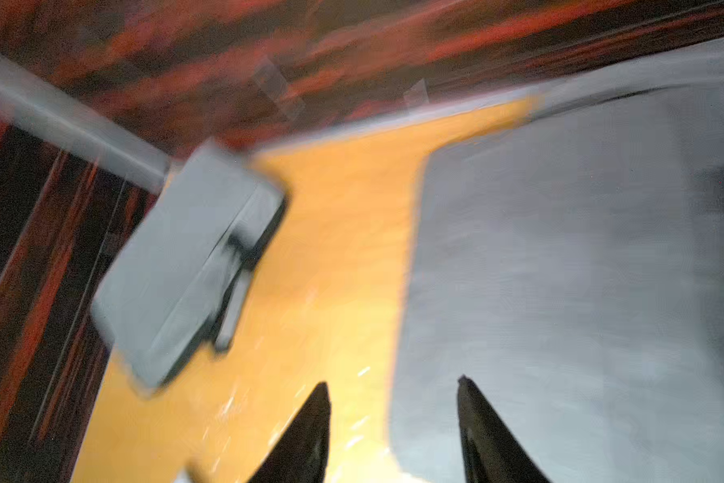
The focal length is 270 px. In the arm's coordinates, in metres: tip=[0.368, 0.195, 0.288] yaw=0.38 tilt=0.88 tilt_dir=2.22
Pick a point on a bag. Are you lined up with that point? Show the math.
Bag: pixel (562, 273)
Where the gripper would land, going straight down: (451, 368)
Error right in the image ≈ 0.123 m
Error up in the image ≈ 0.087 m
Image right, in the arm's axes = (cos(yaw), sin(yaw)) = (cos(0.38), sin(0.38)) = (0.929, 0.371)
Image up, in the arm's axes = (-sin(yaw), cos(yaw)) = (-0.371, 0.929)
Move = error right × image right + error up × image up = 0.123 × (0.929, 0.371) + 0.087 × (-0.371, 0.929) = (0.082, 0.126) m
New position = tip + move = (0.368, 0.195) + (0.082, 0.126) = (0.450, 0.321) m
Length of the move = √(0.082² + 0.126²) = 0.150 m
Lined up (within 0.02 m)? 0.150 ≥ 0.02, so no
